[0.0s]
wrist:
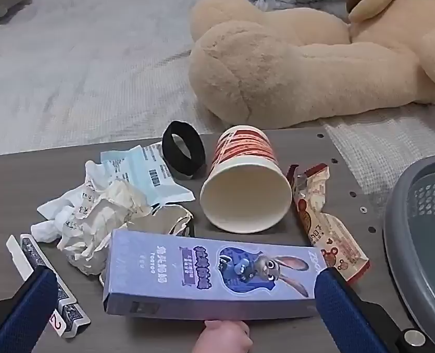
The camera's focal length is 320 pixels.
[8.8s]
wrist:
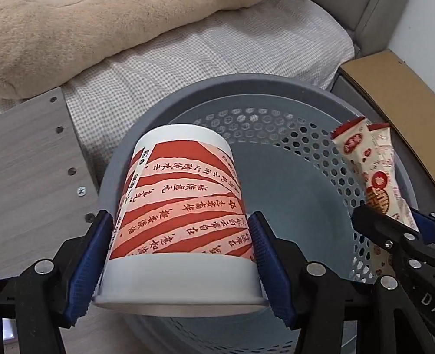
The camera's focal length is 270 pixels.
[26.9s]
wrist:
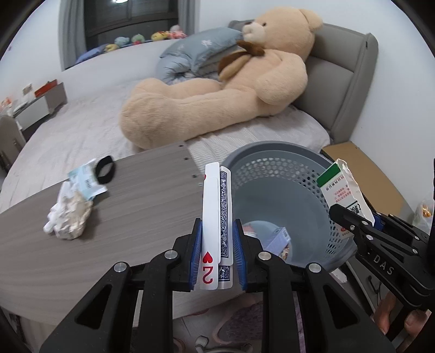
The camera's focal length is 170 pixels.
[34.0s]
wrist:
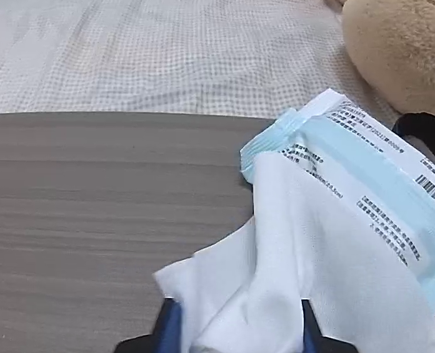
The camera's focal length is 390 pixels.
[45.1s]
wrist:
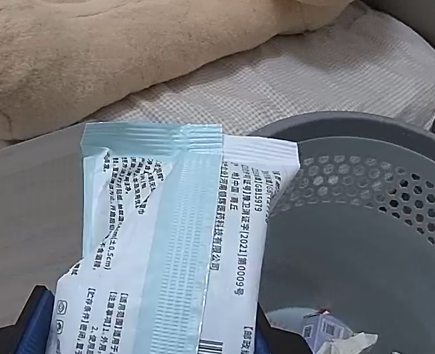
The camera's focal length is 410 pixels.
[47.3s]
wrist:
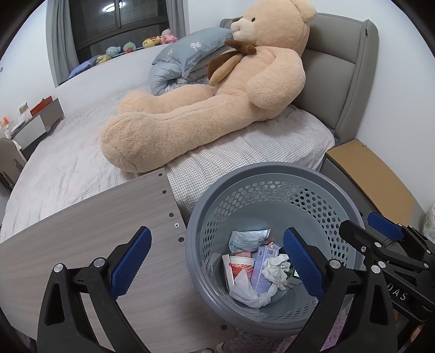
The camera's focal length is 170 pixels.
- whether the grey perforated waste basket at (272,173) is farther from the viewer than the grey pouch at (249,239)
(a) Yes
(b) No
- b
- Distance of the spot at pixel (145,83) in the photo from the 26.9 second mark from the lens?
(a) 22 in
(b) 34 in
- a
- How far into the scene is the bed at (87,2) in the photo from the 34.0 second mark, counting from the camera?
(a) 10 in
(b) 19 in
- b
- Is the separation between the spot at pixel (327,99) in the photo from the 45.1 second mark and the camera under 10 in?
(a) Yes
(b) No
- b
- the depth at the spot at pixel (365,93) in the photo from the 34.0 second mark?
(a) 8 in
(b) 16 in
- b
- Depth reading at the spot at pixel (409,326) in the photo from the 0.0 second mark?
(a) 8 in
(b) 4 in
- a
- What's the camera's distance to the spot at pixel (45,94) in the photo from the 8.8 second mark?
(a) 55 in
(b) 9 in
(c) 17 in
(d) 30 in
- b
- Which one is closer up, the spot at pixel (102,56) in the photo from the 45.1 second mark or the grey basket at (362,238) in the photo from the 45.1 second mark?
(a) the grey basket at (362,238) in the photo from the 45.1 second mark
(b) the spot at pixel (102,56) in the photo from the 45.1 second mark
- a
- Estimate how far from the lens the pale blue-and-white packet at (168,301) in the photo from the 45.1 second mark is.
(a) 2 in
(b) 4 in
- b
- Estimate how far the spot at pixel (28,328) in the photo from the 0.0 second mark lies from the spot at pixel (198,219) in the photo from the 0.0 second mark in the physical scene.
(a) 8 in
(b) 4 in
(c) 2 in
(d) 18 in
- a
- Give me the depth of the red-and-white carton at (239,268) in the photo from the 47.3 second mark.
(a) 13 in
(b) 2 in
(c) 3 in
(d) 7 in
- a
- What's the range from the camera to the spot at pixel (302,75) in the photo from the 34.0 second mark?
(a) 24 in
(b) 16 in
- b
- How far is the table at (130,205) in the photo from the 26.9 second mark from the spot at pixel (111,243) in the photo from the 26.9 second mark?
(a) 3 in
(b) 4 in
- a
